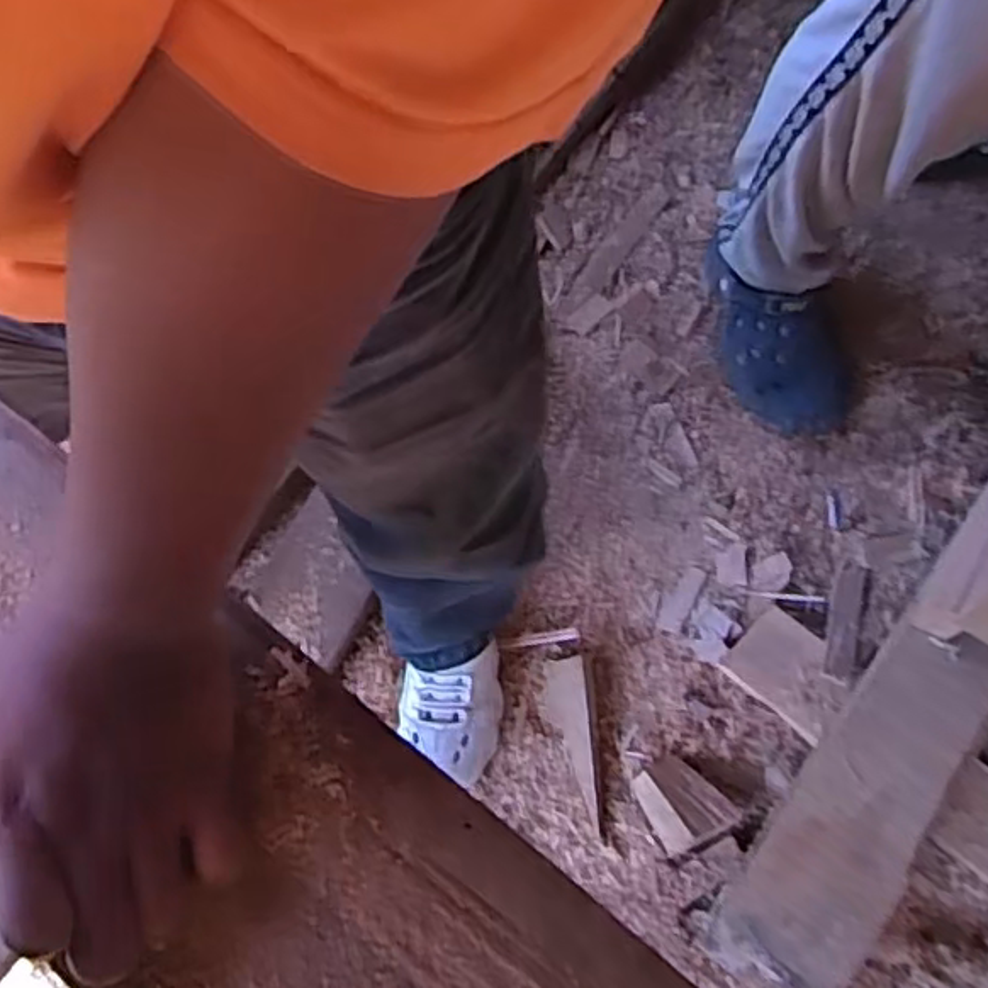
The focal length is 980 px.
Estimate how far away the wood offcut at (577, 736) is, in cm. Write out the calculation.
Endpoints: (580, 653), (599, 841)
Actual size ≈ 20.9 cm
Size in pixels = sqrt((599 - 580)^2 + (841 - 653)^2) = 189 px
Distance from the camera = focal length * actual size / size in pixels = 980 * 20.9 / 189 = 108.4 cm
